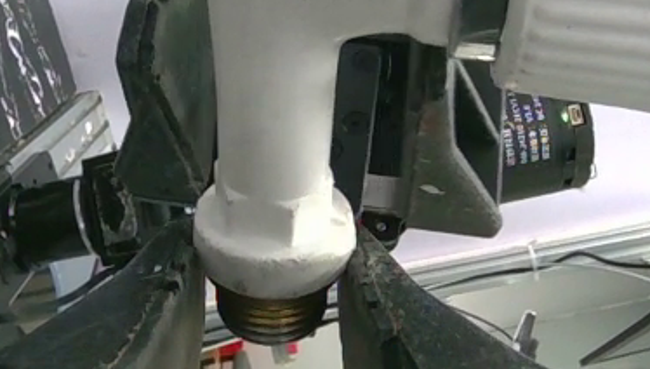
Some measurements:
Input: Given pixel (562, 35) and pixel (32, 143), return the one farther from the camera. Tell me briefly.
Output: Pixel (32, 143), I'd say.
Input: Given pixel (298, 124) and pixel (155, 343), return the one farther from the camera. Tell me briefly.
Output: Pixel (298, 124), I'd say.
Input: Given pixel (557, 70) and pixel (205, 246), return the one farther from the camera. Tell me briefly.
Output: Pixel (205, 246), I'd say.
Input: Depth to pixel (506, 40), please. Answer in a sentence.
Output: Its depth is about 93 mm.
